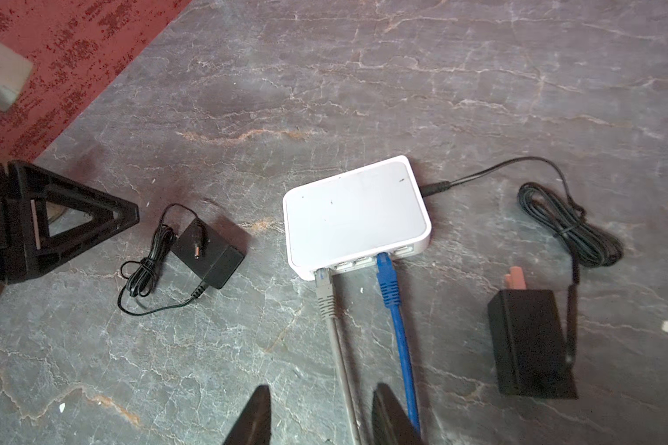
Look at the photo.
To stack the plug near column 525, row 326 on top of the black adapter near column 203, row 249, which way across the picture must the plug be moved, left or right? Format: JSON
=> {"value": "left"}
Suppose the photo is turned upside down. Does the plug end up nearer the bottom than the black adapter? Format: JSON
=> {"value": "no"}
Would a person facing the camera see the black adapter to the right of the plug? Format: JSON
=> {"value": "yes"}
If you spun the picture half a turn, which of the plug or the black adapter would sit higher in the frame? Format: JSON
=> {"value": "the plug"}
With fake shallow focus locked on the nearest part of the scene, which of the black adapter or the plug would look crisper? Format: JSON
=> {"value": "the plug"}
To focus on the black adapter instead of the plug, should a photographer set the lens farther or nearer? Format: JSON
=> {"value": "farther"}
